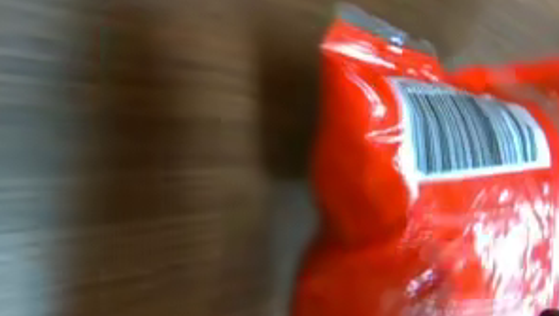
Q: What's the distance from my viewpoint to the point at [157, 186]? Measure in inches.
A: 5.8 inches.
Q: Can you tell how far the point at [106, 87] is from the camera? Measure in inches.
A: 5.0 inches.
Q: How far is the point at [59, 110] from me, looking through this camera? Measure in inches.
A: 4.7 inches.
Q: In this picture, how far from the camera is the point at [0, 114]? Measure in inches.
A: 4.3 inches.
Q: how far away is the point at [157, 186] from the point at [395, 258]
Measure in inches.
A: 2.3 inches.
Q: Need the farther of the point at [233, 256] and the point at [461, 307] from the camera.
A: The point at [233, 256].
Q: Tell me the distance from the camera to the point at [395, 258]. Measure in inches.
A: 5.5 inches.
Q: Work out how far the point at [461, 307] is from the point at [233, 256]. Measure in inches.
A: 2.6 inches.
